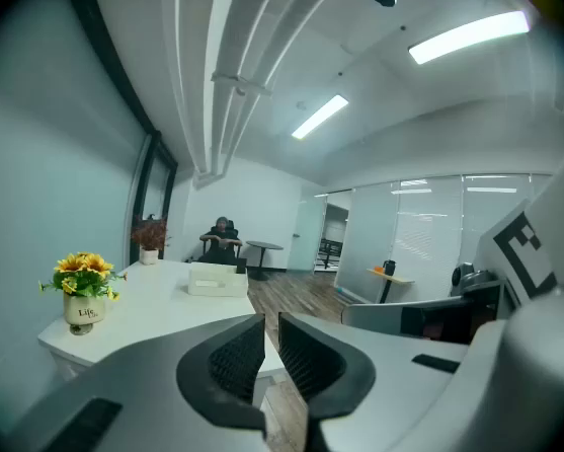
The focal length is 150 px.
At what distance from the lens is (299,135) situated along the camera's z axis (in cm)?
263.6

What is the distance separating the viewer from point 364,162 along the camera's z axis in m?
3.153

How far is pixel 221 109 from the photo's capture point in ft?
3.689

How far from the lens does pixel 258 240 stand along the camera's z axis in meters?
3.547

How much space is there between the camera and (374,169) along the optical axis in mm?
2933

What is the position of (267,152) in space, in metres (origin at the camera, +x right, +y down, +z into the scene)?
(-0.335, -1.830, 3.608)

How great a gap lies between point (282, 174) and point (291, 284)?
262.1 centimetres

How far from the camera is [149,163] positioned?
1061 mm

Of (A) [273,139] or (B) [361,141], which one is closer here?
(B) [361,141]

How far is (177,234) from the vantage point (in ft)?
6.484

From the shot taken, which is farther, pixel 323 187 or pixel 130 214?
pixel 323 187

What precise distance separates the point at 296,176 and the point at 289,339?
4107 mm

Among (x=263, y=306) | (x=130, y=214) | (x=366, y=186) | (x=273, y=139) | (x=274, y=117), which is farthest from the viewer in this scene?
(x=273, y=139)

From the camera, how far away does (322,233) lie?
4.273 m

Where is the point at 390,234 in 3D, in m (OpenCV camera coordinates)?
(1.997, 0.134, 2.515)

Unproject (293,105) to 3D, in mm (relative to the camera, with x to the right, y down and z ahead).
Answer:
(228, -2207, 2436)

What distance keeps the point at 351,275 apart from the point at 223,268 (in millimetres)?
3119

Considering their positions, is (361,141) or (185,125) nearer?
(185,125)

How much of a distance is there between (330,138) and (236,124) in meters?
2.710

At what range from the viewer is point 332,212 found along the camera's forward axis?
4.395 metres

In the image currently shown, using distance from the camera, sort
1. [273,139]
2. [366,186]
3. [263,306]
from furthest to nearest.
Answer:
[273,139], [366,186], [263,306]

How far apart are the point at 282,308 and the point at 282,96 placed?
135.02 inches

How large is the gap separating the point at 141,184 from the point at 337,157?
13.785ft
